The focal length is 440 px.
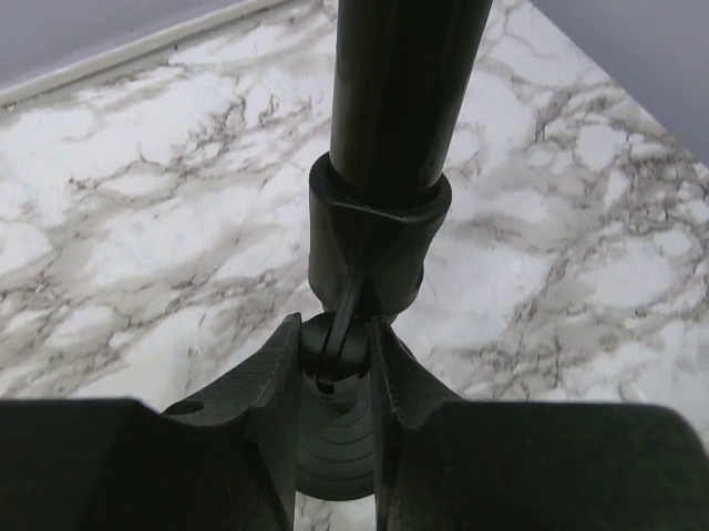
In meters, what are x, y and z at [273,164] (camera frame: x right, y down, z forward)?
(-0.067, -0.084, 0.343)

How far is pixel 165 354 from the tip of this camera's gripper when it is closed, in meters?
0.18

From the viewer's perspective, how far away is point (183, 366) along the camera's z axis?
0.921 ft

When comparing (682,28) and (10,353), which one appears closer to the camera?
(10,353)

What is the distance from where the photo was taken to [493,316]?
312mm

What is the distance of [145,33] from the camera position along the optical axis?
0.38 metres

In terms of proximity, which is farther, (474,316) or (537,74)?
(537,74)

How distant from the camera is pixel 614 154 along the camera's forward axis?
0.38m

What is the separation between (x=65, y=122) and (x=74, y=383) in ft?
0.69

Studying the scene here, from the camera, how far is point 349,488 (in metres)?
0.25

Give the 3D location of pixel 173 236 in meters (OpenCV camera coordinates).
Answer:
(-0.134, -0.025, 0.313)

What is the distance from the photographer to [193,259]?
1.011ft

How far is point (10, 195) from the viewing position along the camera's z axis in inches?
12.39

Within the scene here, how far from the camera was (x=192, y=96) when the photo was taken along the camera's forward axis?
36.1 cm

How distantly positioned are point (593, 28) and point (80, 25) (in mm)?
476

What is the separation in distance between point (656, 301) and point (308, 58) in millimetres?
352

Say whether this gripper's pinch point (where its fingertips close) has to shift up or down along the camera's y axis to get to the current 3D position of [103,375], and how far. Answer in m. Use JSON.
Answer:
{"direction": "down", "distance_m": 0.048}

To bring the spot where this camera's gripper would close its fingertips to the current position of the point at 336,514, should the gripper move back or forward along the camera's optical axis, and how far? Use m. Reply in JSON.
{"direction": "forward", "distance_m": 0.108}

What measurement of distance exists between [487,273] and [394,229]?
223 millimetres

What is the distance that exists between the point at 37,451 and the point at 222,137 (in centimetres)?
35.0

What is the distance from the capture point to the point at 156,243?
310mm

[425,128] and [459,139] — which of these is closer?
[425,128]

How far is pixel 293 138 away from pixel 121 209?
14.1 cm

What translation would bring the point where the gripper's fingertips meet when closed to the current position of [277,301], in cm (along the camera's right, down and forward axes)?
(-4.9, 0.2, 15.3)

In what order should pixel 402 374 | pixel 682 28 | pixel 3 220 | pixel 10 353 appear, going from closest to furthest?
pixel 402 374 < pixel 10 353 < pixel 3 220 < pixel 682 28

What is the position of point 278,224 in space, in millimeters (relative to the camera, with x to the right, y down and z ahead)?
(-59, -35, 324)

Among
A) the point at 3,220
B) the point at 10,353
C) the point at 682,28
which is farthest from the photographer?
the point at 682,28
